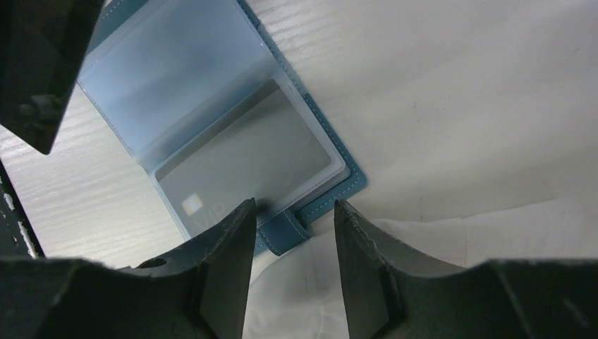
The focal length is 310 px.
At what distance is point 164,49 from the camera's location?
156 millimetres

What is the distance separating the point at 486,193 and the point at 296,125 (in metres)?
0.105

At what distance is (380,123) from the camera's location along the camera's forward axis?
0.525ft

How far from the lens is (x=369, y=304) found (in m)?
0.076

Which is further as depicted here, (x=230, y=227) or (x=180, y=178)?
(x=180, y=178)

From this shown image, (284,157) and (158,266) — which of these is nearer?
(158,266)

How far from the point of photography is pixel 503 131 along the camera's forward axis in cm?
15.3

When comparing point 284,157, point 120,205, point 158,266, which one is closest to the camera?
point 158,266

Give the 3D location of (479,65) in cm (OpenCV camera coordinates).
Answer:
(9.0, -5.2, 15.0)

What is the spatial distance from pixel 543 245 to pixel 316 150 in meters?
0.121

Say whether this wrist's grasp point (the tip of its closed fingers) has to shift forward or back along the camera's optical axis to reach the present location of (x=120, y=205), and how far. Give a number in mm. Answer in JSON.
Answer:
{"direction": "forward", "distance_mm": 38}

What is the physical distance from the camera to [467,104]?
0.153 meters

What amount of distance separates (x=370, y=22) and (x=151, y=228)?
171 mm

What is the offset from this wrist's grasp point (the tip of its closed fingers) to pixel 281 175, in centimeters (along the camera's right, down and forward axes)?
(-0.7, -1.4, 0.7)

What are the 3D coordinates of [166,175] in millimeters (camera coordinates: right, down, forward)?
(-72, 3, 167)

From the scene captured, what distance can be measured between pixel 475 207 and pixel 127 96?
0.637ft

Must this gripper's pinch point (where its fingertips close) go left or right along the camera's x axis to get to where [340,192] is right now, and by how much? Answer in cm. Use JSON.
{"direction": "right", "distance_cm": 2.5}

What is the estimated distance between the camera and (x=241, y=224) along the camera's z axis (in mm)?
111

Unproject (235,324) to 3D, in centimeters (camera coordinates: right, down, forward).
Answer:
(-2.0, 4.9, 9.7)

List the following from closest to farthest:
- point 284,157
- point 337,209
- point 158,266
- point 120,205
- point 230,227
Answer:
point 158,266, point 230,227, point 337,209, point 284,157, point 120,205

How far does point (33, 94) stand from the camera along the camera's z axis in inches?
3.58

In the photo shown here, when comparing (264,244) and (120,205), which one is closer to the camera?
(264,244)

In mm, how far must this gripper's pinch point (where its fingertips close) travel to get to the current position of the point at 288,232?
19

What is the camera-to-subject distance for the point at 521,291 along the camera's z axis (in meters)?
0.032

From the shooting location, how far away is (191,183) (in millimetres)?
165

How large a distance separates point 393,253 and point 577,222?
138mm

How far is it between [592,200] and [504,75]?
0.077 meters
